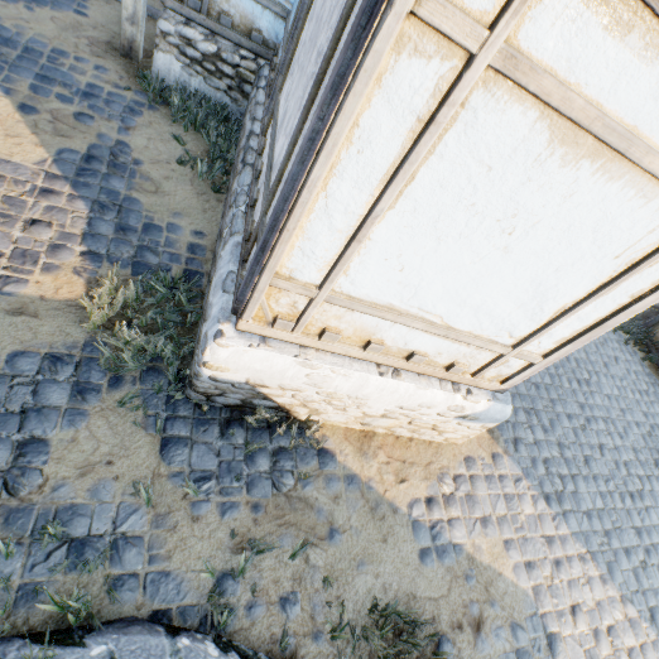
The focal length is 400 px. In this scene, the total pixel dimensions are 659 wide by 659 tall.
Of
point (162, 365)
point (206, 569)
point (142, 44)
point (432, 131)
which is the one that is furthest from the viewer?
point (142, 44)

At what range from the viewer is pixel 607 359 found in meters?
8.06

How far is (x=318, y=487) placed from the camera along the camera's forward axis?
3.98 metres

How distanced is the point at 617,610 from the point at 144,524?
5562mm

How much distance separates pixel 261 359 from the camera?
3.40 meters

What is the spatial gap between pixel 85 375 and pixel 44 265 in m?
1.25

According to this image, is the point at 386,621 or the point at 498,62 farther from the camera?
the point at 386,621

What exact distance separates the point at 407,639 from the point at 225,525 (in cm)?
189

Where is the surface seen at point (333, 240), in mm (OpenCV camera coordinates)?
(36, -582, 2673)

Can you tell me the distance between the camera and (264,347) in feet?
11.2

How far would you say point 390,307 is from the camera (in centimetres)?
324

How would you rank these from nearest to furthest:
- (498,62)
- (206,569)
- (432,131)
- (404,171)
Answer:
(498,62) → (432,131) → (404,171) → (206,569)

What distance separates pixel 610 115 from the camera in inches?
78.9

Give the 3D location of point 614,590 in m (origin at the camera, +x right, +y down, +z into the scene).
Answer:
(3.62, 3.31, 4.83)

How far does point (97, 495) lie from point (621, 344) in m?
10.1

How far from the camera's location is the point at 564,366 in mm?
7175

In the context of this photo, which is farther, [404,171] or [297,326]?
[297,326]

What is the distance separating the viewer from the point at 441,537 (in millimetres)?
4236

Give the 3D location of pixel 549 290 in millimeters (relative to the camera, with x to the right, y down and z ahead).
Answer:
(1736, -301, 3088)

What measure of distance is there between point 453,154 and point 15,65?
238 inches

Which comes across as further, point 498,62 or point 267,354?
point 267,354

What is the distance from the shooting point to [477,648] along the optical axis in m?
3.75

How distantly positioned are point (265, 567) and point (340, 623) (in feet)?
2.47
